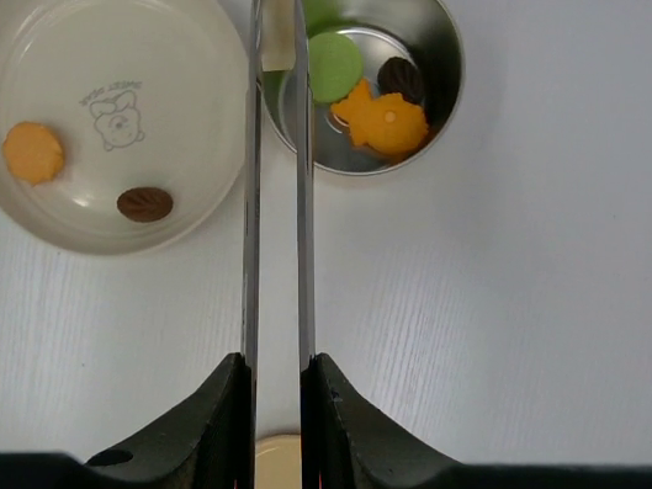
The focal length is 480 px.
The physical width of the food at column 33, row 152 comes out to 1.7 inches.
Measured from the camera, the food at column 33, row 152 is 12.7 inches away.
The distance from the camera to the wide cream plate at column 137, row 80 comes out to 13.0 inches.
